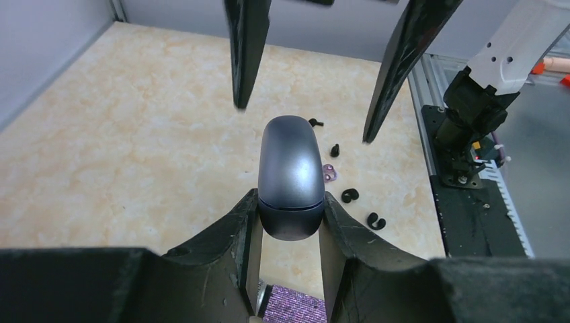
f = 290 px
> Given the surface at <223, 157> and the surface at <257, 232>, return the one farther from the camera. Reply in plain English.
The surface at <223, 157>.
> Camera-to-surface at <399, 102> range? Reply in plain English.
Approximately 60.8 centimetres.
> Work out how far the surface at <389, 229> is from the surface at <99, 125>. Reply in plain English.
Around 50.2 centimetres, point to point.
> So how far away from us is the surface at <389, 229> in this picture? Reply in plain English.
Maybe 42.5 centimetres.
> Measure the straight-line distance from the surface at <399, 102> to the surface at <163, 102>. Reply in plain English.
About 47.2 centimetres, straight-line.
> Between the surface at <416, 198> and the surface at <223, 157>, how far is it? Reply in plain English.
My estimate is 31.8 centimetres.
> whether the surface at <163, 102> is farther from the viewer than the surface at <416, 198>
Yep.
